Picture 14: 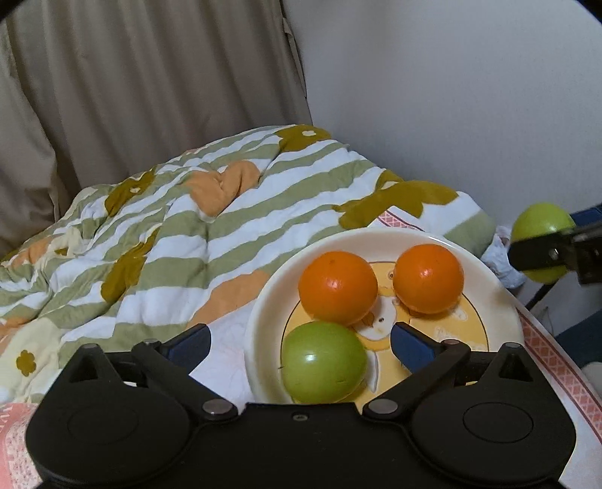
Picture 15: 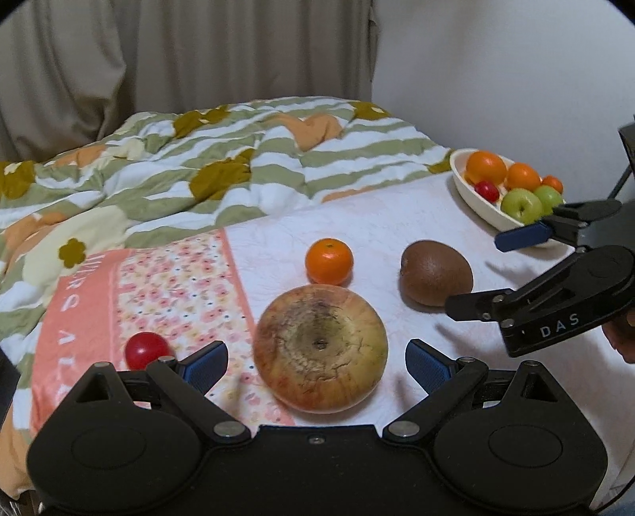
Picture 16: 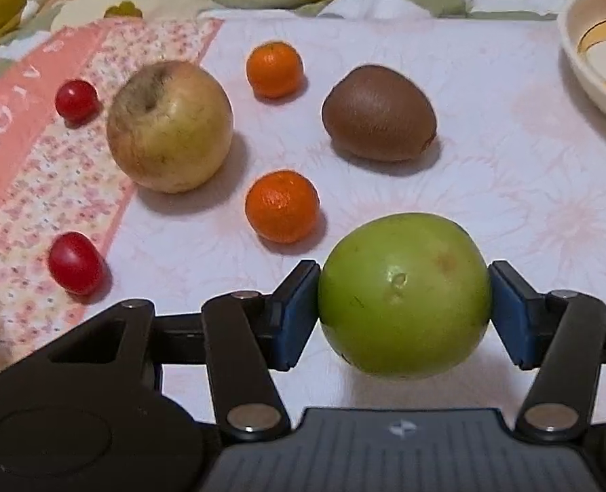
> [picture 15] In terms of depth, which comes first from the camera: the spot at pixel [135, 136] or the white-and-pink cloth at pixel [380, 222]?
The white-and-pink cloth at pixel [380, 222]
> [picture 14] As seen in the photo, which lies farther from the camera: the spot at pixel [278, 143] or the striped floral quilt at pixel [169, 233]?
The spot at pixel [278, 143]
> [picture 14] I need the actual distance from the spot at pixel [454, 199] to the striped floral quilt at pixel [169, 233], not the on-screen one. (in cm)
58.1 centimeters
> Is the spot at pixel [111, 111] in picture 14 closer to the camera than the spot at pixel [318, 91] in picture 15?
Yes
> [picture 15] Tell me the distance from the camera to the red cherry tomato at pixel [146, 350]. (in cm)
16.3 centimeters
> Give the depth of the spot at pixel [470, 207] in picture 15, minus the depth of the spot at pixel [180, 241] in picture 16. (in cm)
4.3 centimeters
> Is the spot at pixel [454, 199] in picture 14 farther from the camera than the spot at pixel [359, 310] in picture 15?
Yes
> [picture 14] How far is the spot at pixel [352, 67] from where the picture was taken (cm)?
76.0 centimeters
